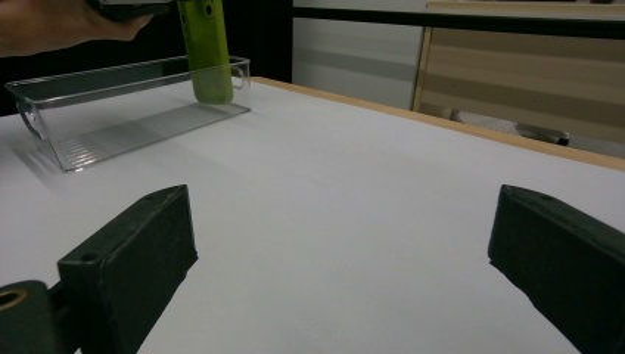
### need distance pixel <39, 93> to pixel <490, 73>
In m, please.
Around 1.425m.

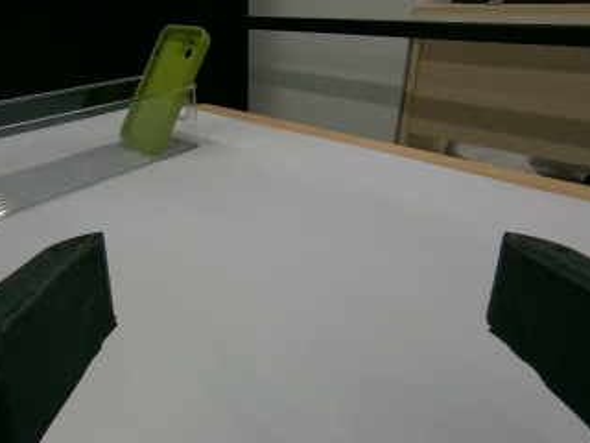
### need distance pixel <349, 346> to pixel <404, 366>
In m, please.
Around 0.029m.

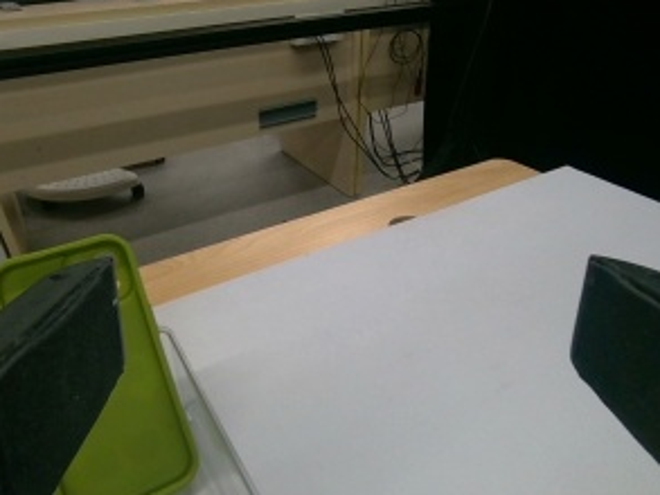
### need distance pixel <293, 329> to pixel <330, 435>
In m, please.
Around 0.103m.

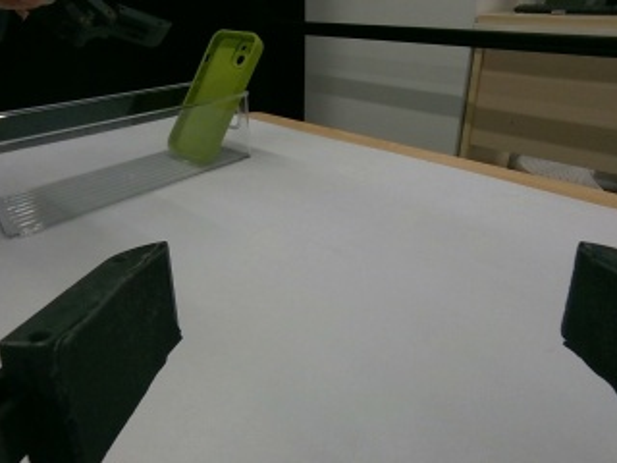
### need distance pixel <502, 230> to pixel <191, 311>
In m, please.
Around 0.244m.

